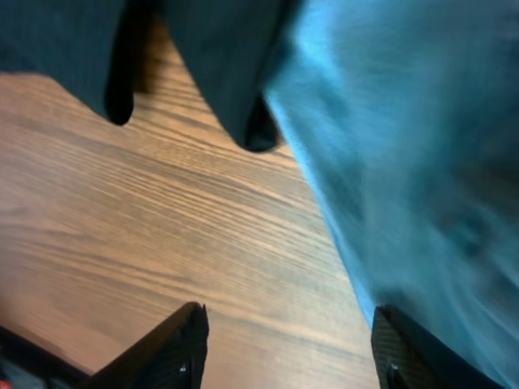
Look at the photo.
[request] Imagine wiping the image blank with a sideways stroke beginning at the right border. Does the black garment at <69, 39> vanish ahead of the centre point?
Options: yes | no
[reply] no
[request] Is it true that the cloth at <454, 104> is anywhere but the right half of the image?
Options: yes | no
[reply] no
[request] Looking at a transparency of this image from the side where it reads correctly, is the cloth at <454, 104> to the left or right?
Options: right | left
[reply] right
